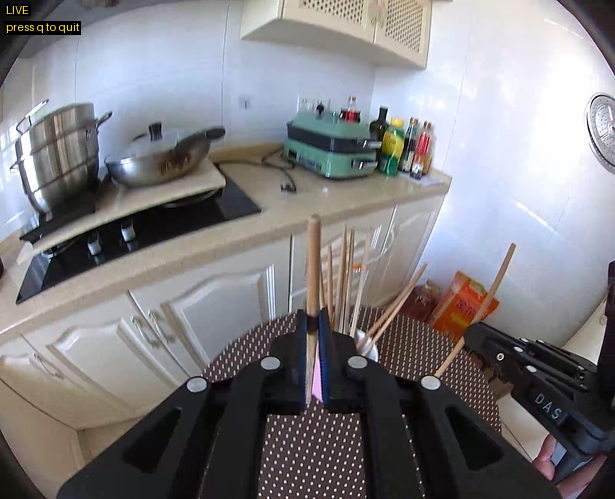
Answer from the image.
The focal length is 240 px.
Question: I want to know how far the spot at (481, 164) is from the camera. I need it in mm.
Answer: About 737 mm

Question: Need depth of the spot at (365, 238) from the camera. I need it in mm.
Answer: About 752 mm

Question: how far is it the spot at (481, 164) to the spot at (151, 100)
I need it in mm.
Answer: About 1311 mm

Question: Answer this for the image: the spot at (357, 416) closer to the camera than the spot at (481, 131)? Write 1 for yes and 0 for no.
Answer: 1

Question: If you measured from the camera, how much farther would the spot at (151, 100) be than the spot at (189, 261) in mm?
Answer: About 132 mm

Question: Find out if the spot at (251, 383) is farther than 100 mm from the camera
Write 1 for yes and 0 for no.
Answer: 0

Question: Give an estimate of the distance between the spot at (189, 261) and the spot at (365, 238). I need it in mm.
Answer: About 535 mm

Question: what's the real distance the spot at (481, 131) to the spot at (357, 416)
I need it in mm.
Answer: About 1061 mm

